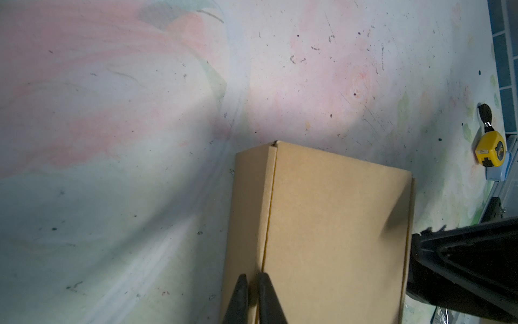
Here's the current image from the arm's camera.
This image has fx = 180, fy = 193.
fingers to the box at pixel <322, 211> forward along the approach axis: 3 cm
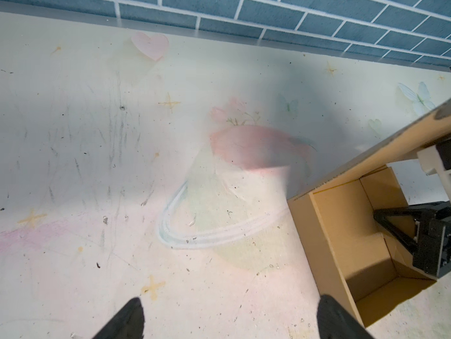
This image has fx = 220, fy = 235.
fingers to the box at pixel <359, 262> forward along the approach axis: 17 cm
